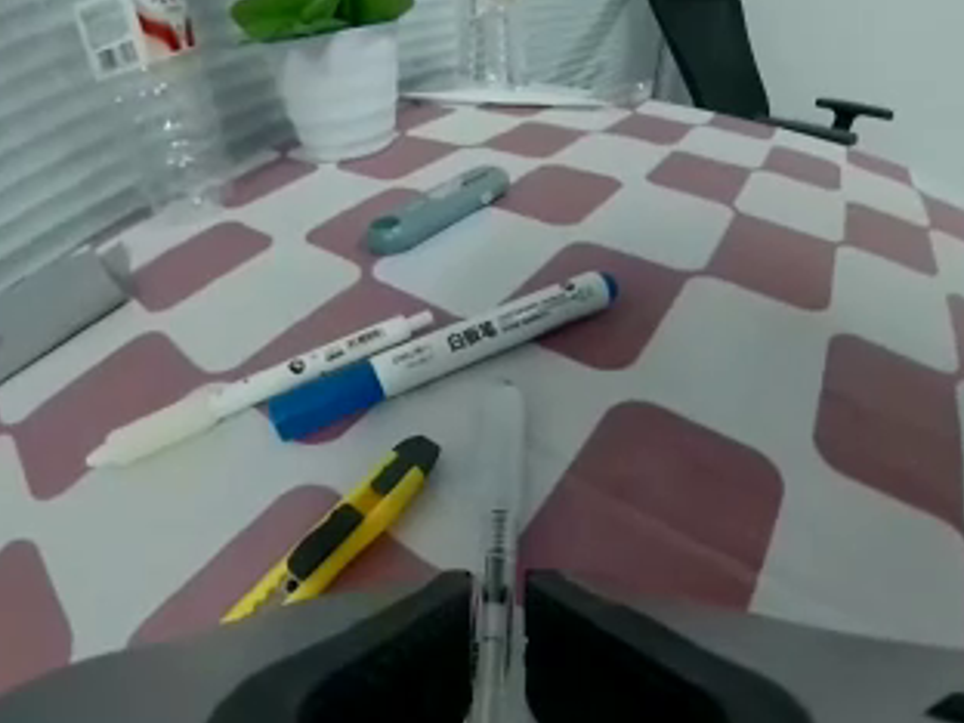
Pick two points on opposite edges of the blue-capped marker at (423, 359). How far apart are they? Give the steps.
True size ≈ 14.2 cm
Opposite edges: (276, 422), (614, 278)
Size in the image = sqrt((614 - 276)^2 + (422 - 278)^2) = 367 px
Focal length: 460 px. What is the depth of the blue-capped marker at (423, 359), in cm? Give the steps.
Depth = focal length * true size / size in the image = 460 * 14.2 / 367 = 17.8 cm
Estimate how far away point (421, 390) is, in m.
0.170
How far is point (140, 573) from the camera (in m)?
0.116
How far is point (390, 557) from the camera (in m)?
0.124
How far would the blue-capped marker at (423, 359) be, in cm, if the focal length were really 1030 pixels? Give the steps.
Depth = focal length * true size / size in the image = 1030 * 14.2 / 367 = 39.9 cm
